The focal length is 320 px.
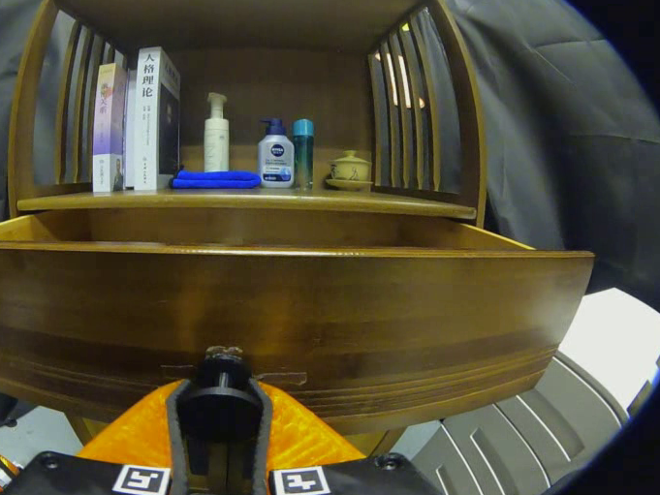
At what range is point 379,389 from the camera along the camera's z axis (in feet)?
0.545

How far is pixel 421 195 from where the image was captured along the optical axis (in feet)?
1.507

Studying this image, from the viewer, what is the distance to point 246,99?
0.562 metres

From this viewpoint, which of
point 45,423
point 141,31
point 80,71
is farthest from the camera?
point 45,423

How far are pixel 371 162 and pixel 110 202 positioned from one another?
516 millimetres

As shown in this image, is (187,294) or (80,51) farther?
(80,51)

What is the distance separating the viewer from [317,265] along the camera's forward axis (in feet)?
0.453

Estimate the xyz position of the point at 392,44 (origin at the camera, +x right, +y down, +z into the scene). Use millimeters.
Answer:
(156, -420, 466)

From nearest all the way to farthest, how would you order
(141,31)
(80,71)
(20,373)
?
(20,373) < (80,71) < (141,31)

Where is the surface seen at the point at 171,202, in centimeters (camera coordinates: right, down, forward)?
(-14.7, -5.0, 26.9)

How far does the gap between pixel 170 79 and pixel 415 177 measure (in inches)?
17.17

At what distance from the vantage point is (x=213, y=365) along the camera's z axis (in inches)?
4.83

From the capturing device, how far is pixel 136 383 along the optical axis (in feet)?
0.422

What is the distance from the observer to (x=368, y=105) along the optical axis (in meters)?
0.618

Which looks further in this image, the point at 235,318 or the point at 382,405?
the point at 382,405

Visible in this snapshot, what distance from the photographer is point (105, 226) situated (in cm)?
33.7

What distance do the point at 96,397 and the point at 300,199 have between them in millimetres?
249

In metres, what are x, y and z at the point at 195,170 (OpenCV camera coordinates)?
(-0.253, -0.176, 0.562)

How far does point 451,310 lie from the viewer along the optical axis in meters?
0.164

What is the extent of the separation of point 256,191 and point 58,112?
0.318 meters

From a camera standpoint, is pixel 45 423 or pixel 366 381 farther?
pixel 45 423

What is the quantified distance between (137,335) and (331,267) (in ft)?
0.325

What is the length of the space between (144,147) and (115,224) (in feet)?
0.435
